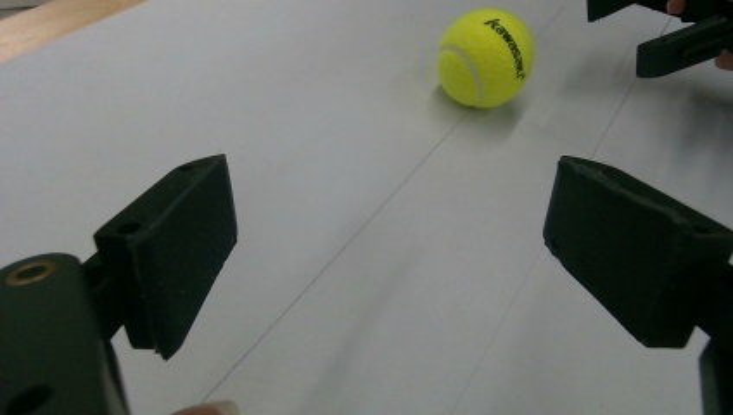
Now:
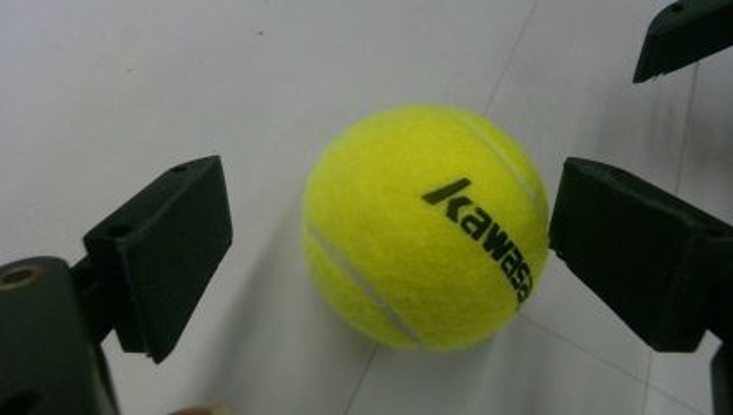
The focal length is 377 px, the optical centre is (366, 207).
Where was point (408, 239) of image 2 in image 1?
[477, 33]
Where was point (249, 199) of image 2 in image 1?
[403, 69]
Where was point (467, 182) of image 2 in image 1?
[498, 19]
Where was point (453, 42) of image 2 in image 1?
hidden
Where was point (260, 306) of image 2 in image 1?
[407, 101]
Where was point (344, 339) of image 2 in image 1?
[443, 117]
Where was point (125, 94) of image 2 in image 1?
[350, 30]
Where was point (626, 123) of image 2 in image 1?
[601, 68]
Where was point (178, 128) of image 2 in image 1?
[373, 43]
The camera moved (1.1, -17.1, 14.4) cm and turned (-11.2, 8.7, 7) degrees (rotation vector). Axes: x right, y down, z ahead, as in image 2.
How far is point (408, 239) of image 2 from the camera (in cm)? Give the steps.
In image 1: (477, 33)
Lens distortion: small
Without the rotation = (477, 33) rotated by (11.2, -8.7, -7) degrees = (398, -70)
Parallax in y = -70 - 239 = -309 px
Pixels from centre = -70 - 207 = -277 px
Depth = (focal length * move down - pixels from centre * move ahead) / parallax = (377 * (-17.1) - (-277) * 14.4) / (-309) = (-6446.7 - (-3988.8)) / (-309) = -2457.9 / (-309) = 8.0 cm
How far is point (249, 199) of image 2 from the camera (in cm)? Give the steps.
In image 1: (403, 69)
Lens distortion: small
Without the rotation = (403, 69) rotated by (11.2, -8.7, -7) degrees = (323, -23)
Parallax in y = -23 - 199 = -222 px
Pixels from centre = -23 - 207 = -230 px
Depth = (focal length * move down - pixels from centre * move ahead) / parallax = (377 * (-17.1) - (-230) * 14.4) / (-222) = (-6446.7 - (-3312)) / (-222) = -3134.7 / (-222) = 14.1 cm
